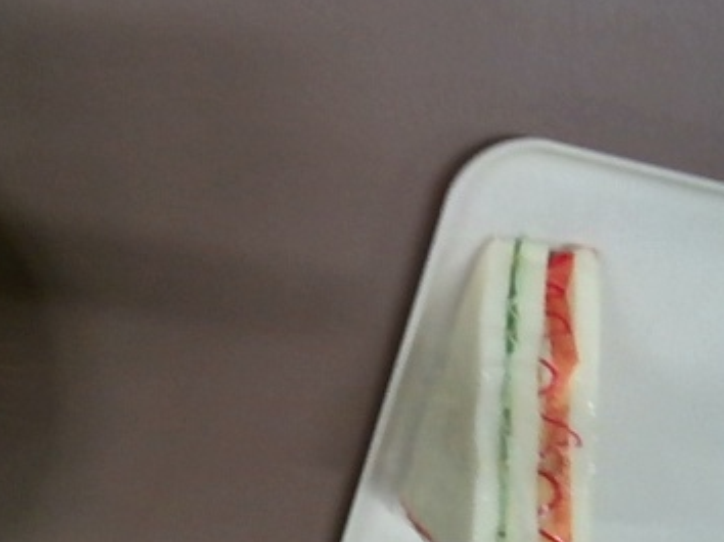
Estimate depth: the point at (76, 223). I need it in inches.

Maybe 13 in.

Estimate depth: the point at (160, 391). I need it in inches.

Maybe 15 in.

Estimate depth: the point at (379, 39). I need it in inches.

Maybe 13 in.

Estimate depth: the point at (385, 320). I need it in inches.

Maybe 14 in.

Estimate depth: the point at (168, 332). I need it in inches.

Maybe 14 in.

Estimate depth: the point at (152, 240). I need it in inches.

Maybe 14 in.

